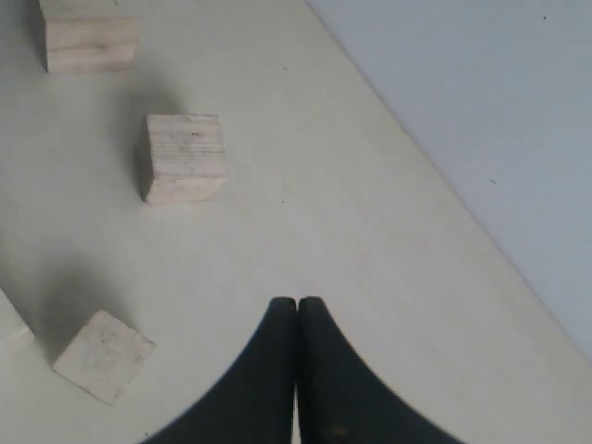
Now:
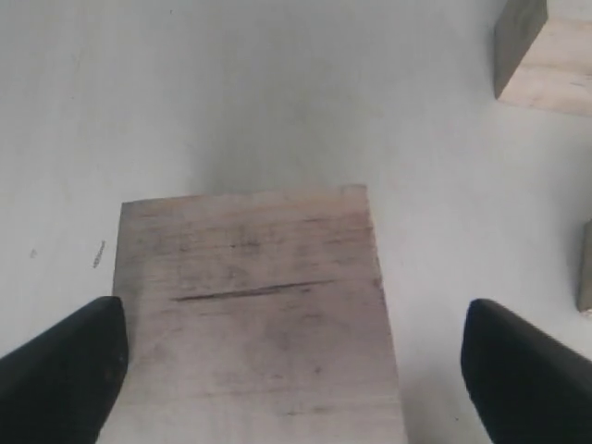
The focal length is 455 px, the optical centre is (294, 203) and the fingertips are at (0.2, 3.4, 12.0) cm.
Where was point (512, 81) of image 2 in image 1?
[50, 61]
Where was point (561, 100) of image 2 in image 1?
[94, 65]
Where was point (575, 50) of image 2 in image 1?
[79, 35]
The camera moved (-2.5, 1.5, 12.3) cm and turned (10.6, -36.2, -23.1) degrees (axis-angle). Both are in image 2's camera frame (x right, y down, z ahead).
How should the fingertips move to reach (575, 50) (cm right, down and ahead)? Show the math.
Match in image 1: (79, 35)
Lens distortion: small
Without the rotation = (79, 35) rotated by (-10.6, 36.2, 23.1) degrees = (437, 123)
Shift in x = 437 - 575 = -138 px
Pixels from centre = 437 - 294 = 143 px
Depth = (focal length * move right - pixels from centre * move ahead) / shift = (455 * (-2.5) - 143 * 12.3) / (-138) = (-1137.5 - 1758.9) / (-138) = -2896.4 / (-138) = 21.0 cm
Right of the camera ≈ 12.8 cm
Down from the camera ≈ -7.0 cm
Offset = (right, down, depth) - fingertips = (12.8, -7.0, 21.0) - (0.2, 3.4, 12.0) = (12.6, -10.4, 9.0) cm
If I closed now, would that point be between the fingertips? no
